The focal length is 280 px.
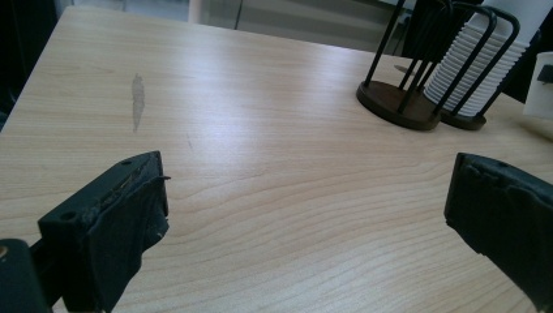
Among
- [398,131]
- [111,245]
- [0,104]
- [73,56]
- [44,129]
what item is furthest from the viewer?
[0,104]

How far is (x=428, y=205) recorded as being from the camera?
0.218 metres

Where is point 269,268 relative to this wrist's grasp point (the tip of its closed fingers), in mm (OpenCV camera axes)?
(-13, 48, 28)

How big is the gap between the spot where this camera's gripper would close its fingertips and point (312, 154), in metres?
0.121

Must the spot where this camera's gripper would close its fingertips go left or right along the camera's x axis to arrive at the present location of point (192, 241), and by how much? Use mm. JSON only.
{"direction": "left", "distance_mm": 52}

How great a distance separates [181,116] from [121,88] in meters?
0.061

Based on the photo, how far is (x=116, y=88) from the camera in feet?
0.772

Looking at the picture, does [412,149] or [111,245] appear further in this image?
[412,149]

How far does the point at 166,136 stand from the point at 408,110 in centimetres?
27.7

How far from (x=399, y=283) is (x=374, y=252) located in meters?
0.021

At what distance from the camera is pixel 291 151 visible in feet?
0.746

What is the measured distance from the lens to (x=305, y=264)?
0.149 meters

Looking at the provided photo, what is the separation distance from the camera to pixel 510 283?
0.175 metres

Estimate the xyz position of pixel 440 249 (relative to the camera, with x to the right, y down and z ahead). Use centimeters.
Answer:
(10.7, 6.1, 18.3)

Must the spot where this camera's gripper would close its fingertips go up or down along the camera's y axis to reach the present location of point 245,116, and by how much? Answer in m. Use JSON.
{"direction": "up", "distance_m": 0.043}

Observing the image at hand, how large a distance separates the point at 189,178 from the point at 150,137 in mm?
48

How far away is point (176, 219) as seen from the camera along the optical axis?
15.0cm

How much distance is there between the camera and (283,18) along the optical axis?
1543 mm

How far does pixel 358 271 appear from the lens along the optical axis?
15.3cm

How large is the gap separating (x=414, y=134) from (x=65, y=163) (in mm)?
319

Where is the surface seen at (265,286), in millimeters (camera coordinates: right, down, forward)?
(-5, 61, 134)

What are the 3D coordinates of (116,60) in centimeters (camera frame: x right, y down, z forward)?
(-15.5, -9.3, 27.3)

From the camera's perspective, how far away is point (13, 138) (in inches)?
6.51

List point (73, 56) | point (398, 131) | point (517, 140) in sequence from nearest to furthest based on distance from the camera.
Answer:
1. point (73, 56)
2. point (398, 131)
3. point (517, 140)

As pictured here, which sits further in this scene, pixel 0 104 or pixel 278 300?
pixel 0 104

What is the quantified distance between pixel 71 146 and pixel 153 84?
10.4 centimetres

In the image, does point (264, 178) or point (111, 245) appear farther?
point (264, 178)
